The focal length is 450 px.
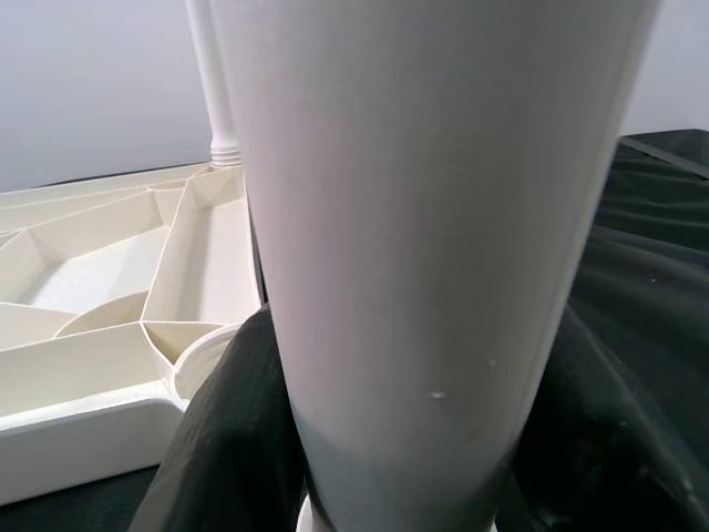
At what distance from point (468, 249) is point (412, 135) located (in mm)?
15

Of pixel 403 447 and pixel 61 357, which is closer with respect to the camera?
pixel 403 447

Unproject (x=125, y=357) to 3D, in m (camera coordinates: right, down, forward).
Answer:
(-0.087, 0.037, 0.168)

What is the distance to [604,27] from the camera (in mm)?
44

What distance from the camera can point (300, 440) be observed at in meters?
0.06

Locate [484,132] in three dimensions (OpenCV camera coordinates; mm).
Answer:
(14, -13, 47)

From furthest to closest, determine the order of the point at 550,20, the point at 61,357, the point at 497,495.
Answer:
the point at 61,357 → the point at 497,495 → the point at 550,20

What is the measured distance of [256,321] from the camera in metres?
0.07

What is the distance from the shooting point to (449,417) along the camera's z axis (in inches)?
2.10

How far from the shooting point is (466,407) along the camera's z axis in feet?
0.17

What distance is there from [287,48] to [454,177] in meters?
0.02

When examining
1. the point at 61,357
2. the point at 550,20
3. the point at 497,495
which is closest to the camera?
the point at 550,20

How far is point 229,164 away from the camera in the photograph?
0.47 meters

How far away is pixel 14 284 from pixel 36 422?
0.18 m

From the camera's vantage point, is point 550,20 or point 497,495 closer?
point 550,20

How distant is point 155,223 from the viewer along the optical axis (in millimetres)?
356

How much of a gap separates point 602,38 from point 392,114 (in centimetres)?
2.2

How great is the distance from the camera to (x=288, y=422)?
0.199ft

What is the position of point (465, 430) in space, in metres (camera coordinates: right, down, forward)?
(0.014, 0.021, 0.055)

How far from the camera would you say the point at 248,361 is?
2.44 inches

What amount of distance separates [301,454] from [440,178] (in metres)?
0.04

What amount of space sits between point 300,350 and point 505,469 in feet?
0.11
